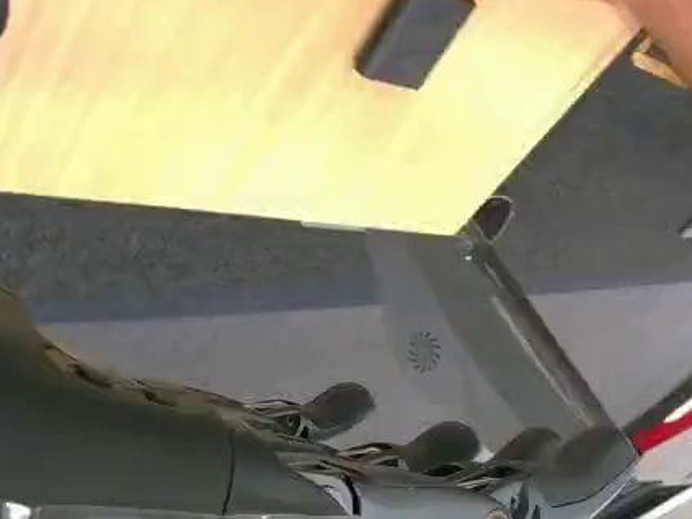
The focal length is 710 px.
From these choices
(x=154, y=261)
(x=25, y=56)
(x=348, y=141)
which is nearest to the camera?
(x=25, y=56)

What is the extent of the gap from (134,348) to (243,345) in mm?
363

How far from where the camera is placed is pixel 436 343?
1.530 metres

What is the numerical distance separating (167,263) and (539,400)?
3.058ft

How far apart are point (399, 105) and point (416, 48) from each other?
2.45 inches

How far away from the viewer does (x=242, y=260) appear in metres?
1.905

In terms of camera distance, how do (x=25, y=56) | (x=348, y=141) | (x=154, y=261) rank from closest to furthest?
1. (x=25, y=56)
2. (x=348, y=141)
3. (x=154, y=261)

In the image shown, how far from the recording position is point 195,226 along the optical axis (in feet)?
5.600

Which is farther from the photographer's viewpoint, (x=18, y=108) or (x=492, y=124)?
(x=492, y=124)

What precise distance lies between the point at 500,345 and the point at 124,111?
122.7cm

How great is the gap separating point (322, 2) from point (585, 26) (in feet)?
0.737

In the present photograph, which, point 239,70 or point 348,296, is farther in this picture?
point 348,296

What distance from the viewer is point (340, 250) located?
2.082 m

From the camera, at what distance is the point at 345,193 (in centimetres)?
54.5

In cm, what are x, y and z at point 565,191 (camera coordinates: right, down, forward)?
(76.5, -23.6, 238.0)

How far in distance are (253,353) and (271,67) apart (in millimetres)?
1976

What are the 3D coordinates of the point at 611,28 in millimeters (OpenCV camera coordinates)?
(207, -181, 526)

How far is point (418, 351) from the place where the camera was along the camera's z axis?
62.06 inches

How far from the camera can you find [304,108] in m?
0.455

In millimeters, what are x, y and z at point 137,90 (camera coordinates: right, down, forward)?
(-107, -89, 391)

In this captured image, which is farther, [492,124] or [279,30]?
[492,124]

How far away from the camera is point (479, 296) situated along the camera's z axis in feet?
5.291

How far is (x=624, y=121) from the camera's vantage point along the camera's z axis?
2.194m
